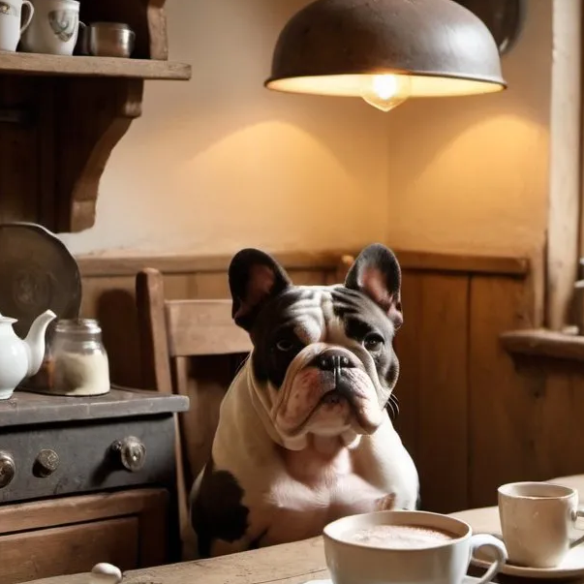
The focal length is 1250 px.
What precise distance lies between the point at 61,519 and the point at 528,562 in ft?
3.03

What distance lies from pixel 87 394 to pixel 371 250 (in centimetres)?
61

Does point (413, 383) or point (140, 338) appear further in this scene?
point (413, 383)

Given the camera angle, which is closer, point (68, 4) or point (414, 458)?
point (68, 4)

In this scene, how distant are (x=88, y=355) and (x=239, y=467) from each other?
471 millimetres

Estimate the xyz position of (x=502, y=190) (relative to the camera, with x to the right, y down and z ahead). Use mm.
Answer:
(467, -226, 2754)

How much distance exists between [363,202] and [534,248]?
1.72ft

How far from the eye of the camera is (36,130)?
2.52 m

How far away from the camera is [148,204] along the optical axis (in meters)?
2.69

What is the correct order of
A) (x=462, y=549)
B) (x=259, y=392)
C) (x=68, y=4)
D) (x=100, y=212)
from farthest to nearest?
1. (x=100, y=212)
2. (x=68, y=4)
3. (x=259, y=392)
4. (x=462, y=549)

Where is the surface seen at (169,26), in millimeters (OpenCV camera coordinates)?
(-260, -568, 2690)

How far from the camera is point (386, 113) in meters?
3.05

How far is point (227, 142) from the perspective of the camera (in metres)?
2.80

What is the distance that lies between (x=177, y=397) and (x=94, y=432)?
0.17 metres

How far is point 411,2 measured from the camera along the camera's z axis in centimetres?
161

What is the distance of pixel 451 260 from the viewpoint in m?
2.85

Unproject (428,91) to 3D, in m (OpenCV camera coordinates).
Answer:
(0.22, -0.33, 2.03)

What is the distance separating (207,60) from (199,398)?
74 centimetres

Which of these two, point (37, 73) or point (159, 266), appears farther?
point (159, 266)

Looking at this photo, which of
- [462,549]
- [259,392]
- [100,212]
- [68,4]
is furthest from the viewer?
[100,212]

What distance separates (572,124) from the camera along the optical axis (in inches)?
105

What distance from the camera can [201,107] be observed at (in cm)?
275

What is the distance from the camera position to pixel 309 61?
5.44 feet
